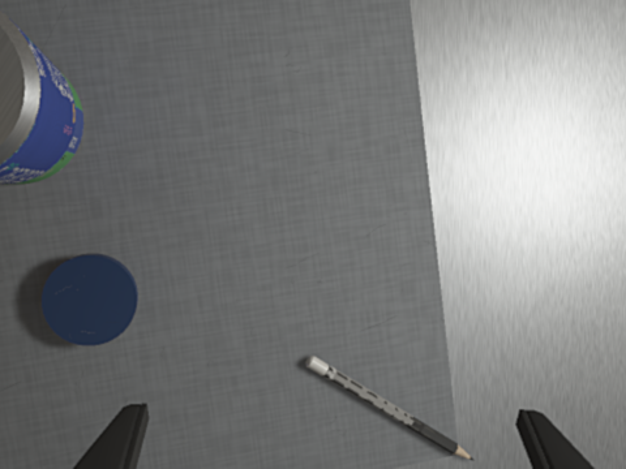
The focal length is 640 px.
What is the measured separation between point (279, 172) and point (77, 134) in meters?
0.109

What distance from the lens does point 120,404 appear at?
0.348 m

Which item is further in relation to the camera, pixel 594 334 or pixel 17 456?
pixel 594 334

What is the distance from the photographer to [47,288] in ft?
1.064

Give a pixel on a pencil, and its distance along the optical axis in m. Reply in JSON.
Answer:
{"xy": [385, 407], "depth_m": 0.375}

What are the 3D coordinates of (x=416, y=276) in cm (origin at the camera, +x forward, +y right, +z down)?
(38.1, 6.1, 2.5)

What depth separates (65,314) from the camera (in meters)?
0.327

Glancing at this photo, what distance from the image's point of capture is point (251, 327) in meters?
0.361

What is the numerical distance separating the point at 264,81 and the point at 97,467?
10.57 inches

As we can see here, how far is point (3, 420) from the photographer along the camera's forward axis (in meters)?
0.335

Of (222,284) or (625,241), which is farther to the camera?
(625,241)

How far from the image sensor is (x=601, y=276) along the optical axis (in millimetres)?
408

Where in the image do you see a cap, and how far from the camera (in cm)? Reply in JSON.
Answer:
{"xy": [90, 300], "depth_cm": 32.9}

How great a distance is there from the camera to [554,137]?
1.293 ft

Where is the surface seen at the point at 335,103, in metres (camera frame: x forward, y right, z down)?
(0.363, 0.013, -0.074)

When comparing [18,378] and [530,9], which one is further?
[530,9]

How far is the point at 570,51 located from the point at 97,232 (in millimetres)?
298

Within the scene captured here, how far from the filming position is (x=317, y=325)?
14.55 inches

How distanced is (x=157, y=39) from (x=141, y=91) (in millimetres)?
29
